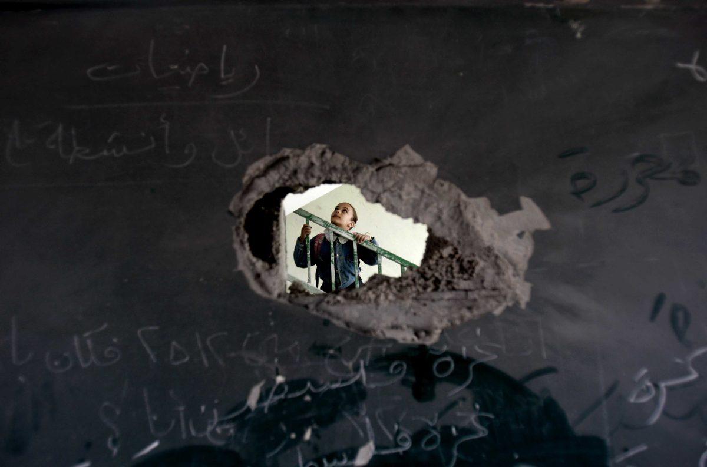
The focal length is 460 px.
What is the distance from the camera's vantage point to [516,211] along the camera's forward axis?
2.16 meters

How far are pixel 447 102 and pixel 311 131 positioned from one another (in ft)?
2.18

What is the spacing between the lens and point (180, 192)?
2133 mm

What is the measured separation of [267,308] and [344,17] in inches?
57.2

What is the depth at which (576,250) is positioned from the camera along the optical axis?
2.14 metres

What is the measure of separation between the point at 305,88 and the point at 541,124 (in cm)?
114

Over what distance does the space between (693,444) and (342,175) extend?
1997 mm

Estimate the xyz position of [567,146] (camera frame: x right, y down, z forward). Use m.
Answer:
(1.01, -0.41, 2.19)

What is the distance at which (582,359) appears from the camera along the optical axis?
209 centimetres

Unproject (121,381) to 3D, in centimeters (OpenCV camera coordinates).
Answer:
(-101, 64, 200)

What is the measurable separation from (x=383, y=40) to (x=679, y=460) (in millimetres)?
2360

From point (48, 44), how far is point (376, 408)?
2312 mm

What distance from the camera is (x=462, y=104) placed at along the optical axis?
87.1 inches

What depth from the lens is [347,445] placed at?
2033 mm

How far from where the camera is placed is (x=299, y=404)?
2.04 metres

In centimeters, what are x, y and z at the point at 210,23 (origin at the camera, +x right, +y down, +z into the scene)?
(-70, -102, 225)

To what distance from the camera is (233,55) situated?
2.22m

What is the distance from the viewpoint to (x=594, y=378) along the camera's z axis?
6.84 feet
